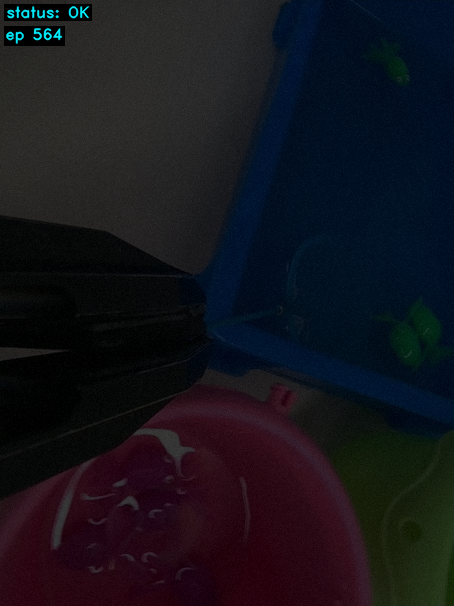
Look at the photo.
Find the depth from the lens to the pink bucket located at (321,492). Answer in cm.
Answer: 12.8
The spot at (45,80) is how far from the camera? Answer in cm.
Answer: 21.3
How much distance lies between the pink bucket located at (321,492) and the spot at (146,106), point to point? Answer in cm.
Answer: 23.1
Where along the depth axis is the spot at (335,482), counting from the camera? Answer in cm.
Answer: 12.7
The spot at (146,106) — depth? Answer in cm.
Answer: 23.1
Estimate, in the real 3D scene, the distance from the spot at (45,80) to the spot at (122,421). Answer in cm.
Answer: 23.1
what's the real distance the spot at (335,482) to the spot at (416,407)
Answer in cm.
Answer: 5.7
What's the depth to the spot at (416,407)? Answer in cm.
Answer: 15.9
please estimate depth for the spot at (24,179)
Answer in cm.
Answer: 19.6
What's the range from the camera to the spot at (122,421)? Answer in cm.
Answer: 6.1
